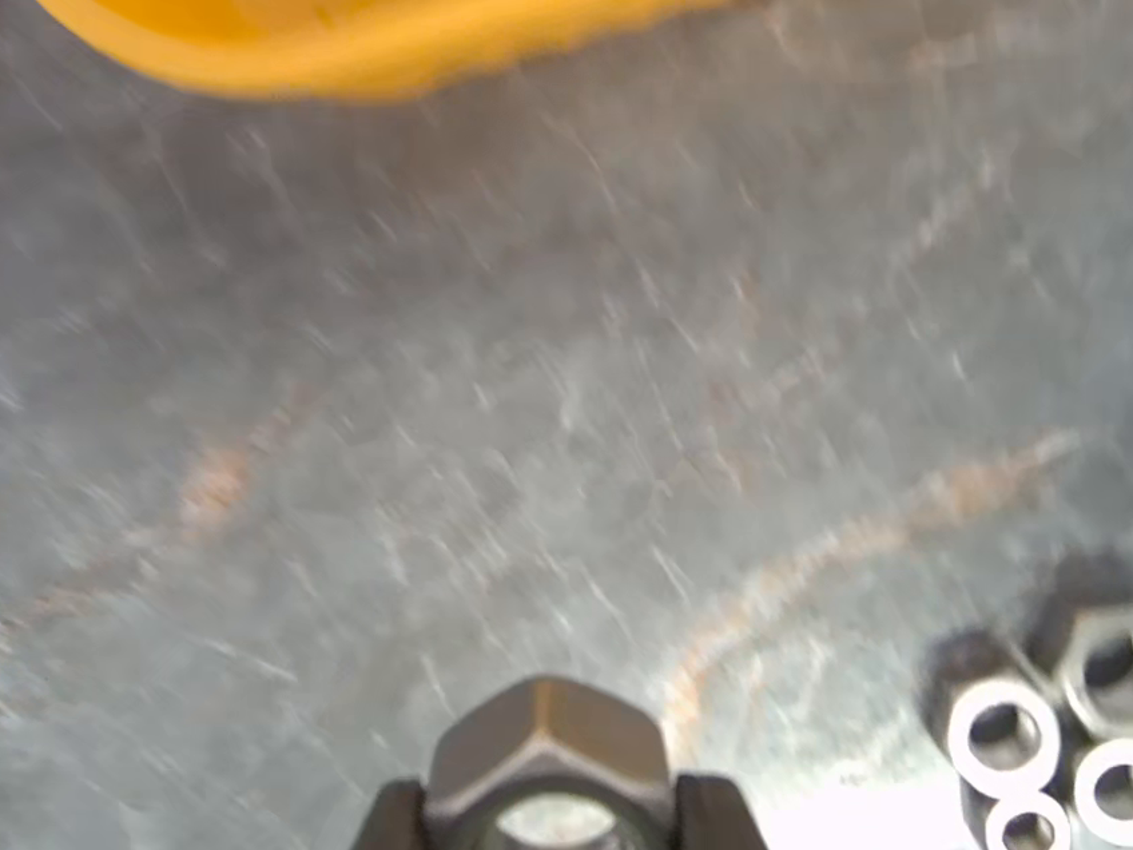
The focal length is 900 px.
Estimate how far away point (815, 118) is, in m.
0.19
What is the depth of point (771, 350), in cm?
19.4
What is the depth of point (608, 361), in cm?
19.7
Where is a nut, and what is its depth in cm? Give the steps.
Pixel: (547, 777)
Endpoints: (428, 825), (672, 825)
Size in the image = 672 - 428 = 244 px
Physical size ≈ 2.3 cm
Distance = focal length × physical size / size in the image = 900 × 2.3 / 244 = 8.5 cm
